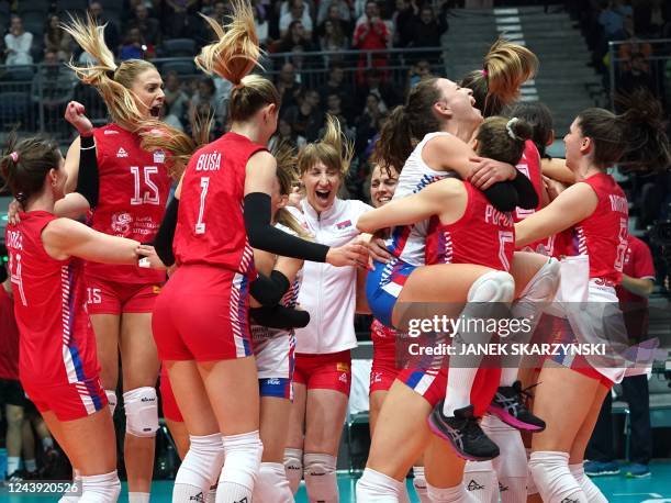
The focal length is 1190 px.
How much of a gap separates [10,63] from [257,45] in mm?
10386

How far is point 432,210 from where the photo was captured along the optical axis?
5.07 m

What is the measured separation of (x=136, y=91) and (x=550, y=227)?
2.46 metres

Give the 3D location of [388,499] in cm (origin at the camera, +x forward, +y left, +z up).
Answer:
(501, -22, -105)

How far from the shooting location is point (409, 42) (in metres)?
15.3

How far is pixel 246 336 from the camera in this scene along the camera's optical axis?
5.10 m

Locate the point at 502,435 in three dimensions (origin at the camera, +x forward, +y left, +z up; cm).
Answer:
(592, -83, -92)

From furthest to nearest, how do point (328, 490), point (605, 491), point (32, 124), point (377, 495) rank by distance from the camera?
point (32, 124), point (605, 491), point (328, 490), point (377, 495)

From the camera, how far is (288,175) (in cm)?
584

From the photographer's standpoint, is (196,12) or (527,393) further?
(196,12)

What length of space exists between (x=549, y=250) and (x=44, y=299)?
264 cm

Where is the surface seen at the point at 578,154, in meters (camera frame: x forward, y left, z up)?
(6.00, -1.23, 0.49)

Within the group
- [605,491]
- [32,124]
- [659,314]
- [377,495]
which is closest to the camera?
[377,495]

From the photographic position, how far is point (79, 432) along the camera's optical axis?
5.43m

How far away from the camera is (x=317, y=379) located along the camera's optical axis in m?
6.18

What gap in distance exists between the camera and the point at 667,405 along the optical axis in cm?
1061

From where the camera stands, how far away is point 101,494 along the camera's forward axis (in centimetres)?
552

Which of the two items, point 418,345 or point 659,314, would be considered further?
point 659,314

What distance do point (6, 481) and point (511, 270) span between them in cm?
562

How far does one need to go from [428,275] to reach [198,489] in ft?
4.45

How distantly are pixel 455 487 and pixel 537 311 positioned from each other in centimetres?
98

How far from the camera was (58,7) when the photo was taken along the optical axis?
15756 mm
